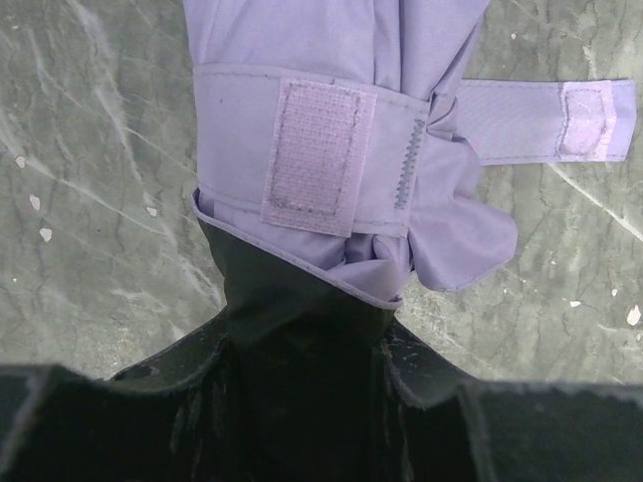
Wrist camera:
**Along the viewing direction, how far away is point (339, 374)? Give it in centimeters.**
10.3 centimeters.

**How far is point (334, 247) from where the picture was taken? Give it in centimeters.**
It's about 9.5 centimeters away.

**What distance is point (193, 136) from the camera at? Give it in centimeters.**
Roughly 14.5 centimeters from the viewpoint.

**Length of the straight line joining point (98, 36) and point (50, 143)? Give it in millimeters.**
Approximately 37 millimeters.

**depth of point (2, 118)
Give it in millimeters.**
Looks like 138 millimeters.

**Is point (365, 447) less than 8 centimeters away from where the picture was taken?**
no

